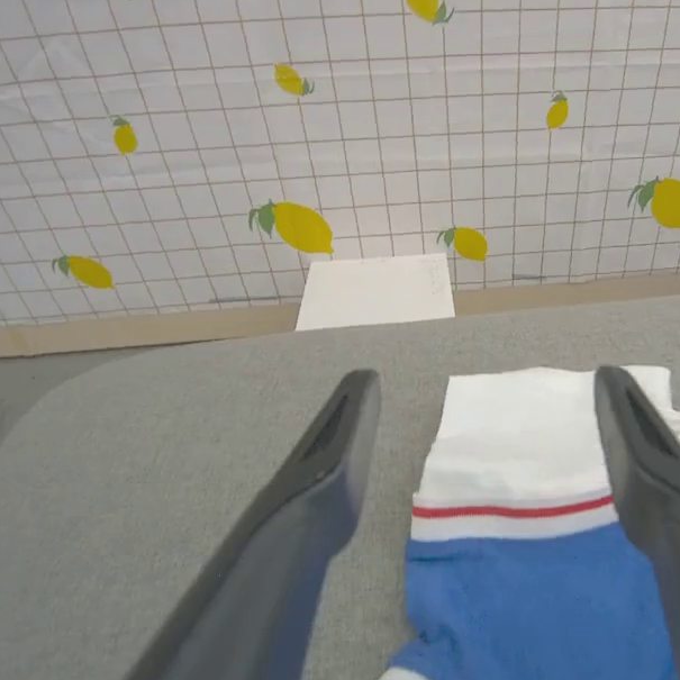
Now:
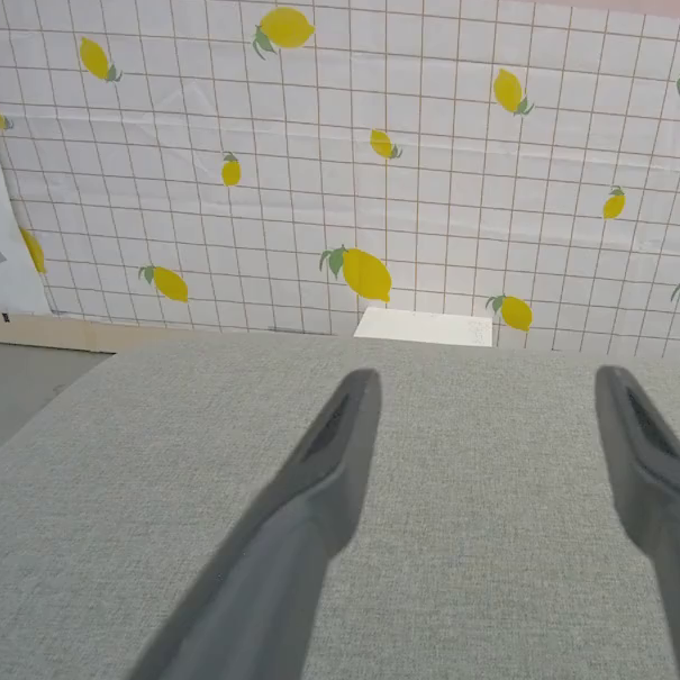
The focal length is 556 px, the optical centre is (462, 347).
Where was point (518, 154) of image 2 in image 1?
[445, 70]
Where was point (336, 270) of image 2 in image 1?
[269, 228]
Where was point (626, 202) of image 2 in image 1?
[570, 108]
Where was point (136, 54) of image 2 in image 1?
out of view
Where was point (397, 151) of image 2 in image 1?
[308, 85]
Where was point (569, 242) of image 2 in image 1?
[515, 160]
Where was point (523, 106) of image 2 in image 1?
[442, 13]
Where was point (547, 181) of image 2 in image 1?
[482, 96]
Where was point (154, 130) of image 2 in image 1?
[24, 105]
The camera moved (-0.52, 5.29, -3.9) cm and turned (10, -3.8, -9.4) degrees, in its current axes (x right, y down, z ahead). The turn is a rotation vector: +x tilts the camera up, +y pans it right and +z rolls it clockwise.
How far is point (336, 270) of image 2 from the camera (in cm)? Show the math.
Match in image 1: (269, 228)
Lens distortion: small
Corrected for the turn = (269, 228) rotated by (-10, 3.8, 9.4) degrees = (327, 302)
Shift in y = 302 - 270 = 32 px
Pixels from centre = 302 - 347 = -45 px
Depth = (focal length · move down - pixels from centre · move ahead) / shift = (556 · 5.29 - (-45) · (-3.9)) / 32 = (2941.24 - 175.5) / 32 = 2765.74 / 32 = 86.4 cm
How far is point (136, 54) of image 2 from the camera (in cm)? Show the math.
Match in image 1: out of view, so can't triangulate
Depth ≈ 71.9 cm
